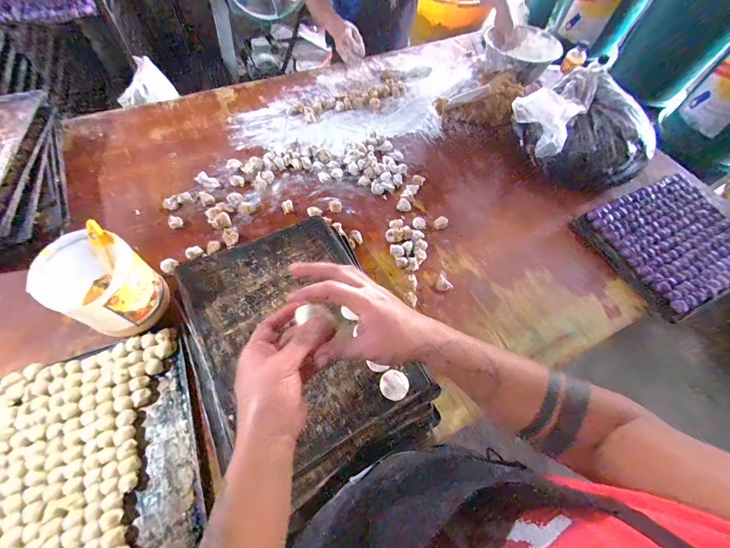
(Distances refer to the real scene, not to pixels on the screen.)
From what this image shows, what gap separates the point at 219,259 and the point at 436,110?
2.722ft

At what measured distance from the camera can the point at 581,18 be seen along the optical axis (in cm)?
181.3

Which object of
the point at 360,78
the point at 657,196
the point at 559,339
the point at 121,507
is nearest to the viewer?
the point at 121,507

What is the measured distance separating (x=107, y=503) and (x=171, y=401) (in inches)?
6.22

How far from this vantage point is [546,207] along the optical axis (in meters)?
0.838

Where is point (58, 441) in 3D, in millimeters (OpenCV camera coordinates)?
(-513, 280, 526)

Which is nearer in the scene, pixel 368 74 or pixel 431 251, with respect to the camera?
pixel 431 251

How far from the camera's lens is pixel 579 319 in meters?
0.660

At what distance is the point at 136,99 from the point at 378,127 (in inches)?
45.11

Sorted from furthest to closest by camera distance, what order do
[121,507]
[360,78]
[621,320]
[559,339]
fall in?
[360,78], [621,320], [559,339], [121,507]

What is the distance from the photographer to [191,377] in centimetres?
59.1

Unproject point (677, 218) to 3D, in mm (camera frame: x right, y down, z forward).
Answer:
(844, -149, 849)

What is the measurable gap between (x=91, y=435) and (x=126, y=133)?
84.7cm

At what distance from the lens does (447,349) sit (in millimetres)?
359

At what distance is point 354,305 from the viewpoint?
1.145 feet

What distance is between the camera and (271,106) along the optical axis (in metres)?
1.022

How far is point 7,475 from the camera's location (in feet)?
1.629

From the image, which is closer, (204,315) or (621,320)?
(204,315)

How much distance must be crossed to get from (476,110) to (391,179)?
0.418 meters

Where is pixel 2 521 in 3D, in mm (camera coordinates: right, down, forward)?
(-542, 370, 470)

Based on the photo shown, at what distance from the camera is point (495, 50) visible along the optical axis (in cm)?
107.4

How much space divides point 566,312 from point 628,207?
42.4 cm

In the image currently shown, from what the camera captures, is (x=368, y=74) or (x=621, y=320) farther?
(x=368, y=74)
